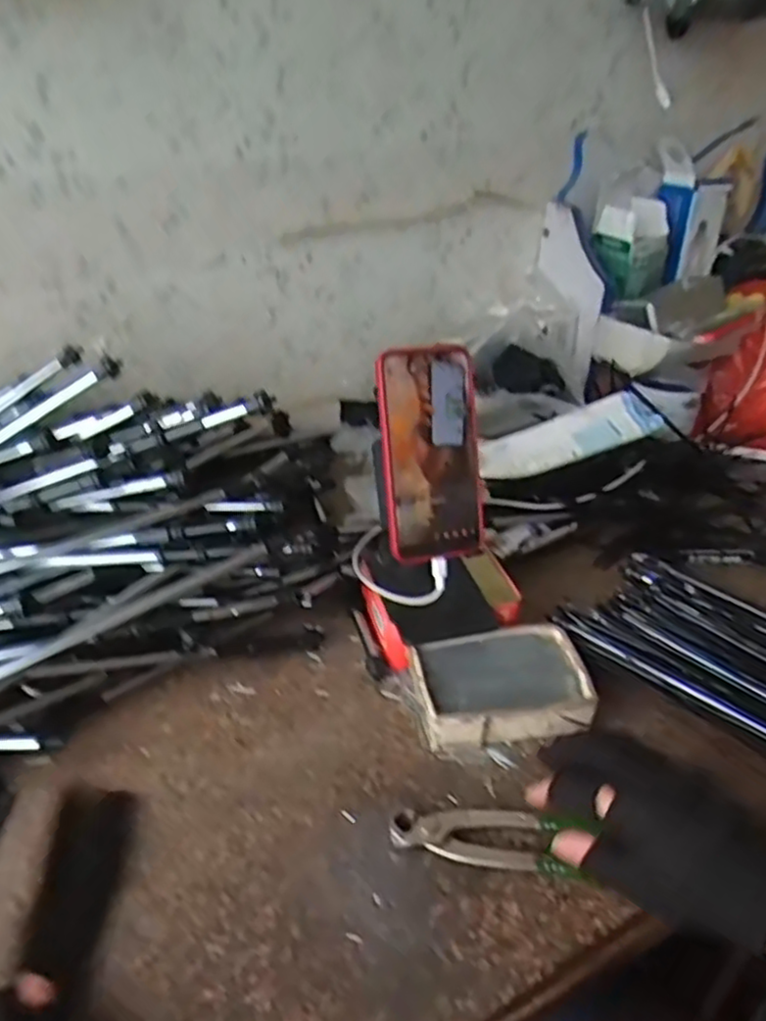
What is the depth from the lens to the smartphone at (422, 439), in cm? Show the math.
Opposite edges: (422, 346), (437, 558)
True size across the line of sight ≈ 16.6 cm
Apparent size = √((437 - 422)² + (558 - 346)²) = 213 px
Focal length ≈ 710 px
Distance = focal length · true size / apparent size = 710 · 16.6 / 213 = 55.3 cm
